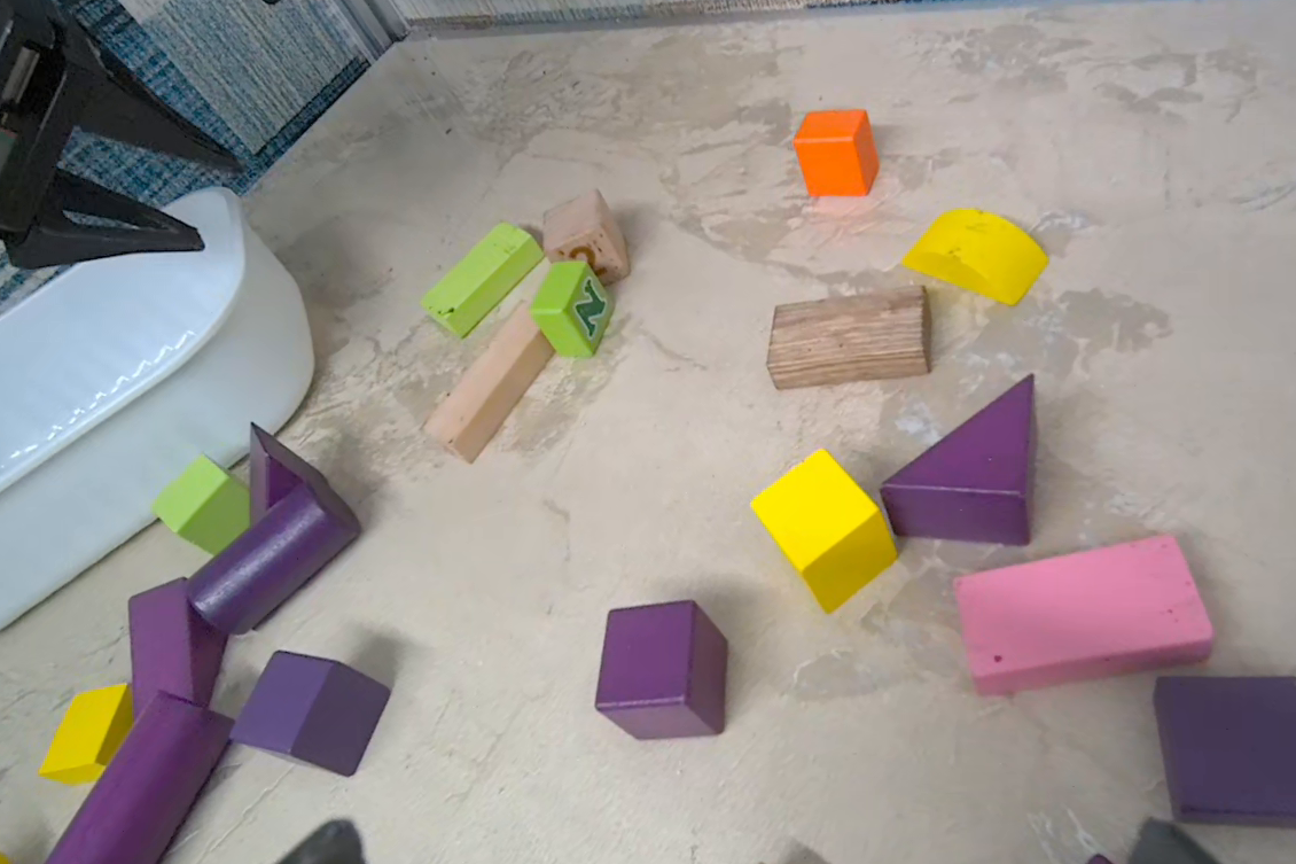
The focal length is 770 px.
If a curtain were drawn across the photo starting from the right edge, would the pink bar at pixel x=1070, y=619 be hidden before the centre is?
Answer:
Yes
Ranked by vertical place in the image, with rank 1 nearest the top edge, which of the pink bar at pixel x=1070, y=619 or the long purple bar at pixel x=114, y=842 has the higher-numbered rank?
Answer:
The long purple bar
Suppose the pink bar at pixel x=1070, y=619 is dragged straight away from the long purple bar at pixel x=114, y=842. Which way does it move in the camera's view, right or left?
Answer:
Right
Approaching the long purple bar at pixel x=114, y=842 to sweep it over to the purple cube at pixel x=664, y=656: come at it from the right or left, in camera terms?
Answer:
Left
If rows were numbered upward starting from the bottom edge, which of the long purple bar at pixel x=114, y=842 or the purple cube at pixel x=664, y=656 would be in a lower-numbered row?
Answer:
The long purple bar
